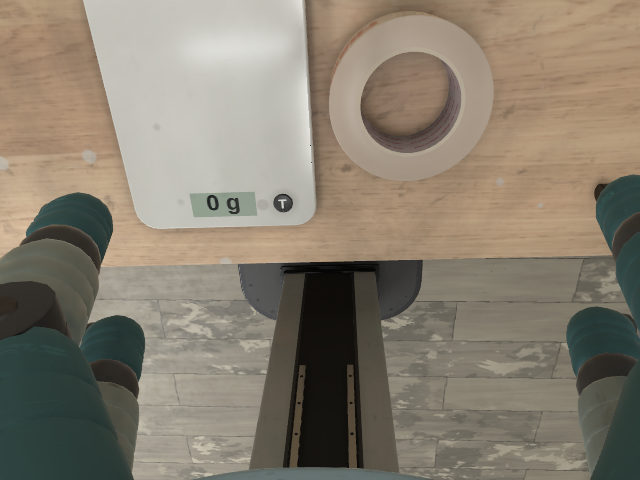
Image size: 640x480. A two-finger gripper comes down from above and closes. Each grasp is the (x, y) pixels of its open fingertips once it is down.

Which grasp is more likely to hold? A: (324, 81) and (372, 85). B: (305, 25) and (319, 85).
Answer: A

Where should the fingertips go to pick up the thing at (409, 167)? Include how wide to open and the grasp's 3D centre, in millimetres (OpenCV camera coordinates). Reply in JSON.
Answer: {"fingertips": [[423, 107], [497, 117]], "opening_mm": 61, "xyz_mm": [116, -105, 401]}

